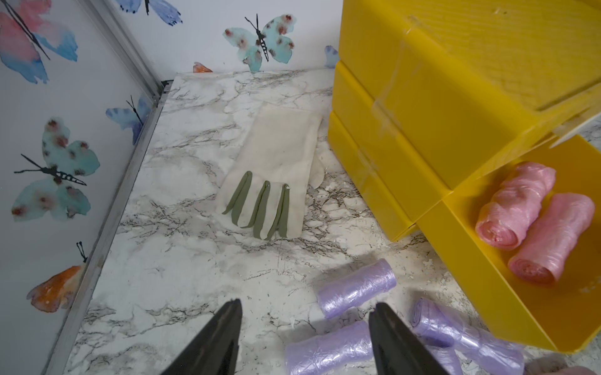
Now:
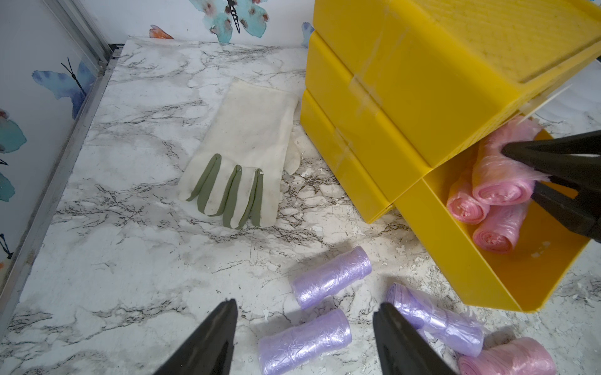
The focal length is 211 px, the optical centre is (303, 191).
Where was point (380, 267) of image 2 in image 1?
[406, 280]
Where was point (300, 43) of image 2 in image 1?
[324, 64]
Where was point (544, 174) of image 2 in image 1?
moved
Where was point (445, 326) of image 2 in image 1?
[478, 346]
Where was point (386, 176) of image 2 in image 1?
[407, 189]
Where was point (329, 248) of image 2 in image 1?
[353, 260]
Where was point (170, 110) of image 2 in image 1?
[209, 134]
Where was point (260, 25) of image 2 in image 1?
[286, 52]
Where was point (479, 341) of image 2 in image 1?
[519, 366]
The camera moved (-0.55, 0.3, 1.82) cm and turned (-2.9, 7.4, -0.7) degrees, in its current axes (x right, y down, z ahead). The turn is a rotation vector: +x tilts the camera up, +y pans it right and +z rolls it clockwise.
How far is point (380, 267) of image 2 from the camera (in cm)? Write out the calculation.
Match in image 1: (406, 280)
Lens distortion: small
With the camera's turn undone = (406, 280) rotated by (2.9, -7.4, 0.7) degrees = (372, 265)
Shift in x = 372 - 380 = -8 px, too small to triangulate
Depth by eye ≈ 29.6 cm
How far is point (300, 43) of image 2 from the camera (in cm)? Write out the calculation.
Match in image 1: (324, 64)
Lens distortion: small, but non-square pixels can throw off triangulation
Depth by eye ≈ 46.9 cm
